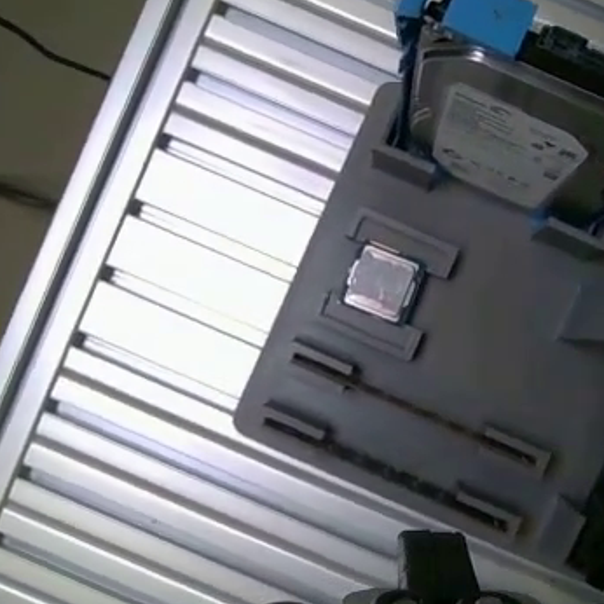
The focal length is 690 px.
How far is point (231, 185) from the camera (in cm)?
37.5
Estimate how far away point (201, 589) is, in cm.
37.8
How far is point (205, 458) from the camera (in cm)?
37.8
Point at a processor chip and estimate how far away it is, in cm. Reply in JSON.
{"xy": [384, 280], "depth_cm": 35.7}
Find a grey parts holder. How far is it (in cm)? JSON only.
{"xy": [458, 411], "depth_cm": 36.9}
